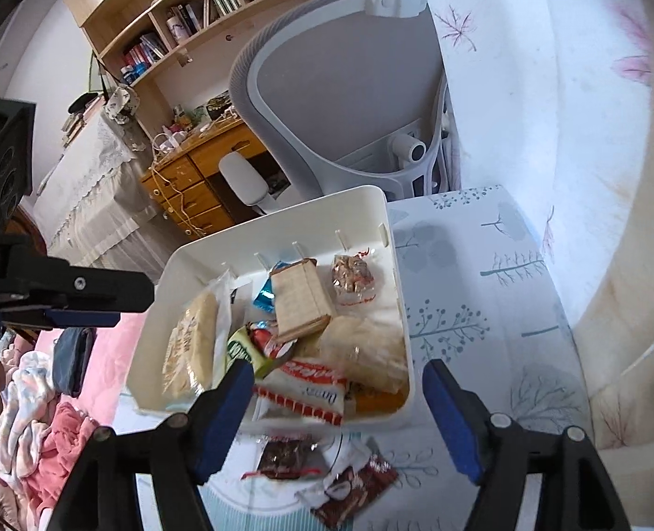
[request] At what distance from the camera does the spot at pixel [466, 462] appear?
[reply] ~60 mm
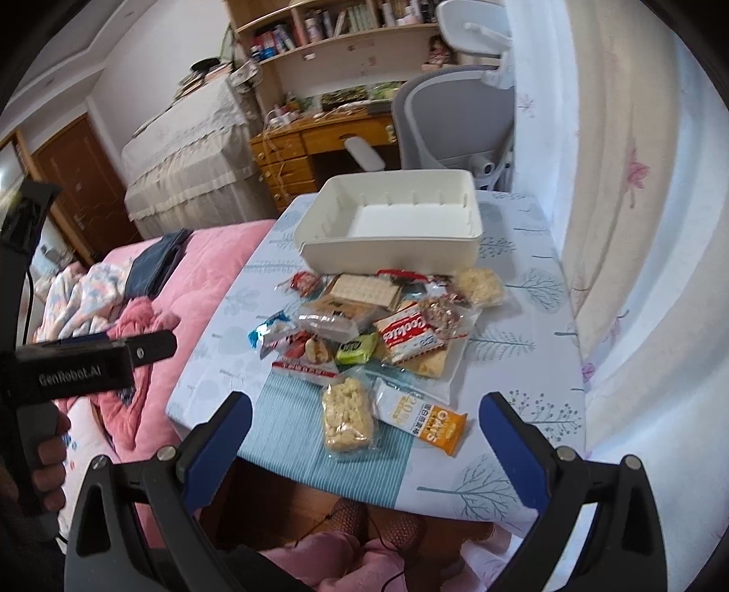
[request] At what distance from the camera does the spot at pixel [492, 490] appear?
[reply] ~247 mm
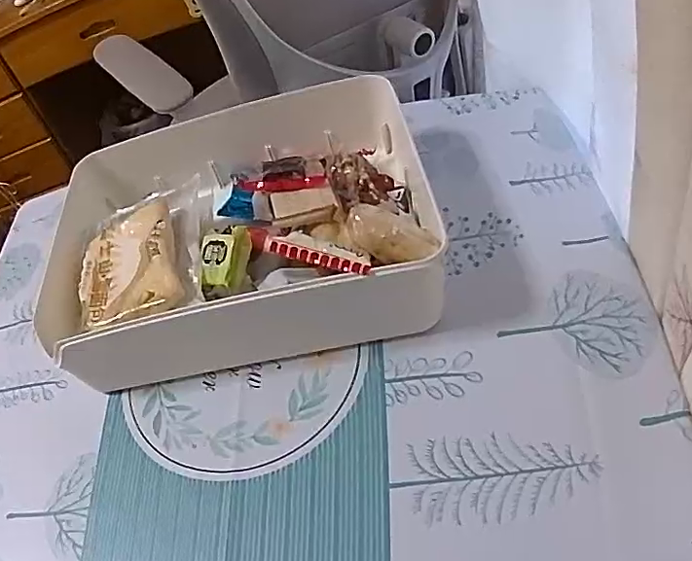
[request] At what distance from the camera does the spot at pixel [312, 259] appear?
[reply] ~392 mm
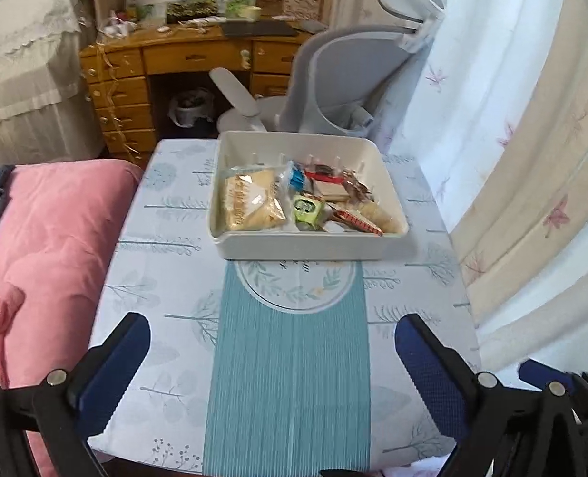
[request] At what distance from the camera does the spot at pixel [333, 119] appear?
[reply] ~824 mm
